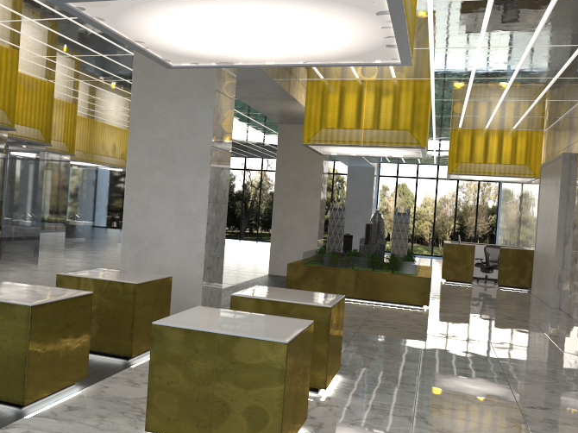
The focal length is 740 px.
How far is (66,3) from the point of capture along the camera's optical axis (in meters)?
6.64

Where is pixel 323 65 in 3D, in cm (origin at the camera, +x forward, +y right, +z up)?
(947, 39, 186)

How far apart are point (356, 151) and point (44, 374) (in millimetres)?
15849

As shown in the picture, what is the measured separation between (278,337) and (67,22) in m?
10.2

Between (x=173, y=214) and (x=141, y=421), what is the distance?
610 cm

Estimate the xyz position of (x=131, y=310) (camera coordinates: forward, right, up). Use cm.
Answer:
(1017, -217, -132)

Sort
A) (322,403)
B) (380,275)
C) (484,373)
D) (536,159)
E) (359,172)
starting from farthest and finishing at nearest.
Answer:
(359,172) → (536,159) → (380,275) → (484,373) → (322,403)

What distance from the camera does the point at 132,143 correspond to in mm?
13425

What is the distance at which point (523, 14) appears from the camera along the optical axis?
13875mm

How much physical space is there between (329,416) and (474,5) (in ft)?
25.3

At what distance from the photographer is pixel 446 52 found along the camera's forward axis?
1701 cm

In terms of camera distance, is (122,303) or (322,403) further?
(122,303)

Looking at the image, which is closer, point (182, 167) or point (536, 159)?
point (182, 167)

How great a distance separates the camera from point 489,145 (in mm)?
30684

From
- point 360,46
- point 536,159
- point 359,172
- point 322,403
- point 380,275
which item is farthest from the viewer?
point 359,172

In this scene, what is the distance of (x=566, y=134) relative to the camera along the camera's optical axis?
25.5m

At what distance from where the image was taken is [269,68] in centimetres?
1732

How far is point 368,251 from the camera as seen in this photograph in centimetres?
2280

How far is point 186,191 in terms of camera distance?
13237 millimetres

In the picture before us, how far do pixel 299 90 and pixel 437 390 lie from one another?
11991 millimetres

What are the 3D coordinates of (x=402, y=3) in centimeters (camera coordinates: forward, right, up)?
(670, 92, 180)

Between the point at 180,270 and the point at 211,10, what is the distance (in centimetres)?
700

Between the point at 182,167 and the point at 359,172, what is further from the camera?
the point at 359,172
